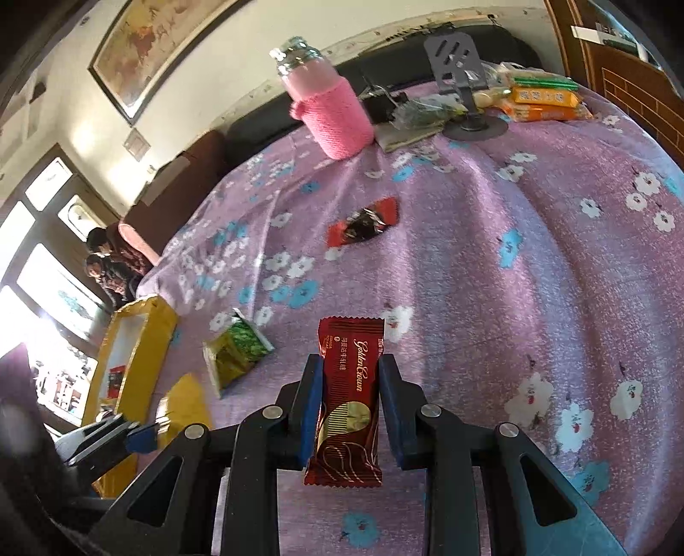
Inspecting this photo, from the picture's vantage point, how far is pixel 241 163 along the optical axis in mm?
1464

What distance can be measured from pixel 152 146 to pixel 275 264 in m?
2.523

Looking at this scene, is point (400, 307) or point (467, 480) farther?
point (400, 307)

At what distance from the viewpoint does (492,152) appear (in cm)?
19.8

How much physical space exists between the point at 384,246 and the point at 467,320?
0.285 ft

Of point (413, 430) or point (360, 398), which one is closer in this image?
point (413, 430)

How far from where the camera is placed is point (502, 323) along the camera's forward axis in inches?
4.76

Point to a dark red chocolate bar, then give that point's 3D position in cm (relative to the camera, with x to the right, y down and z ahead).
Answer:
(349,394), at (0.0, 4.4, 11.1)

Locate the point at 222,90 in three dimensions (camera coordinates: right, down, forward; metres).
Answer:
(-0.865, -1.391, 1.234)

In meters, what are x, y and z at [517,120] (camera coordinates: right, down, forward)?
(0.193, -0.200, 0.206)

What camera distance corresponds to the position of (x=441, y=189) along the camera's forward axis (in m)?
0.195

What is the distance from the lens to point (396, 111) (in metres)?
0.281

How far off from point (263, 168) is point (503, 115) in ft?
1.519

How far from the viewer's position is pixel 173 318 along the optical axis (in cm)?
28.5

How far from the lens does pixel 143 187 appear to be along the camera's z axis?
1.045 meters

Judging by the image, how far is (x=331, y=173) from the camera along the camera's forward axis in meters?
0.310

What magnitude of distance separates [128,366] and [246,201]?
32.1 centimetres

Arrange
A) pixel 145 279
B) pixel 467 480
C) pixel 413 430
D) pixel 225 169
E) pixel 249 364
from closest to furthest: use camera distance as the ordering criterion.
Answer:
1. pixel 467 480
2. pixel 413 430
3. pixel 249 364
4. pixel 145 279
5. pixel 225 169
